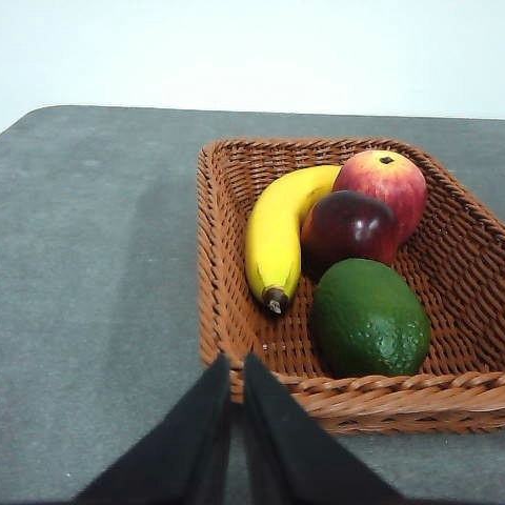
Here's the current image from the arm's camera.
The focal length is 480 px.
What is the camera-frame offset (left/right, up/down, forward/back) of the banana at x=276, y=233 relative to the brown basket at x=240, y=315? Give it in inches. Right: 0.9 inches; up: 1.9 inches; forward: 2.0 inches
Which direction in the image, down or up, should the dark red fruit at x=350, y=226 be moved toward the brown basket at x=240, y=315? Down
Answer right or left: which side of the gripper is the dark red fruit at x=350, y=226 on in the image? Right
